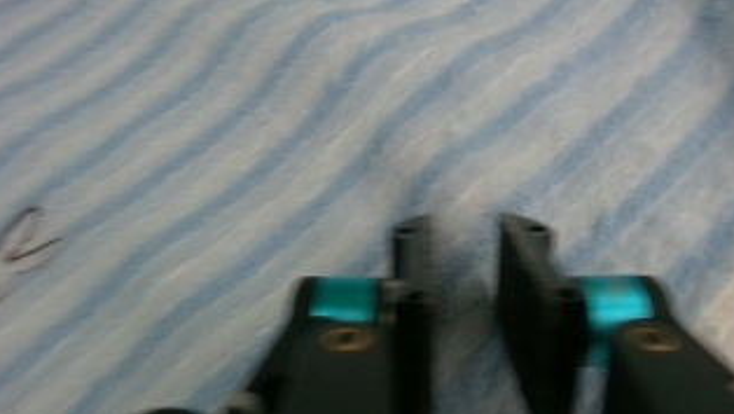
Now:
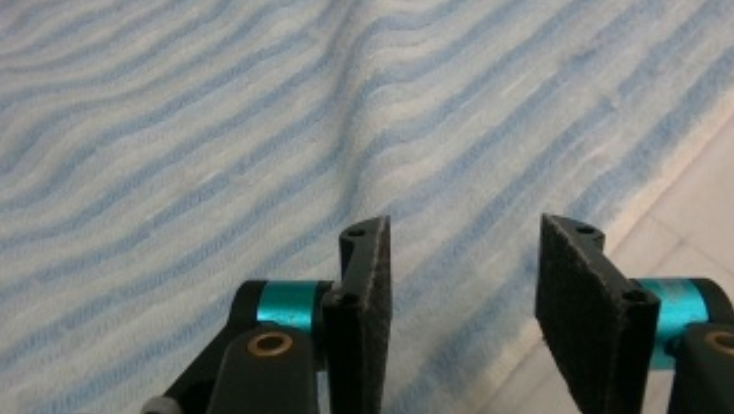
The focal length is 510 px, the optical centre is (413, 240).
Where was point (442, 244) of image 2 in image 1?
[556, 168]
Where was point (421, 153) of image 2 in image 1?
[513, 70]
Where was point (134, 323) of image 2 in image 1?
[214, 278]
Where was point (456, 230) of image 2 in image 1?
[569, 151]
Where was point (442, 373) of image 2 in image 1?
hidden
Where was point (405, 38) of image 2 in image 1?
out of view
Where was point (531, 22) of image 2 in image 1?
out of view
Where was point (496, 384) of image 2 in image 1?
hidden
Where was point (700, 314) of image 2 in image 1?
on the gripper
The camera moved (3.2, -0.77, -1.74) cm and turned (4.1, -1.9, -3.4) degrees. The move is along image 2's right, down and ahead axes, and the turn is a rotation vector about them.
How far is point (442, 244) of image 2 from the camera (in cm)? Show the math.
Same point in image 1: (556, 168)
Lens distortion: small
With the camera's turn undone = (556, 168) rotated by (-4.1, 1.9, 3.4) degrees = (576, 213)
Disparity in x = 576 − 442 = 134 px
Pixels from centre = 576 − 413 = 163 px
Depth = (focal length × move right − pixels from centre × move ahead) / disparity = (510 × 3.2 − 163 × (-1.74)) / 134 = (1632 − (-283.62)) / 134 = 1915.62 / 134 = 14.3 cm
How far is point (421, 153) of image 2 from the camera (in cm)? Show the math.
Same point in image 1: (513, 70)
Lens distortion: small
With the camera's turn undone = (513, 70) rotated by (-4.1, 1.9, 3.4) degrees = (537, 115)
Disparity in x = 537 − 421 = 116 px
Pixels from centre = 537 − 413 = 124 px
Depth = (focal length × move right − pixels from centre × move ahead) / disparity = (510 × 3.2 − 124 × (-1.74)) / 116 = (1632 − (-215.76)) / 116 = 1847.76 / 116 = 15.9 cm
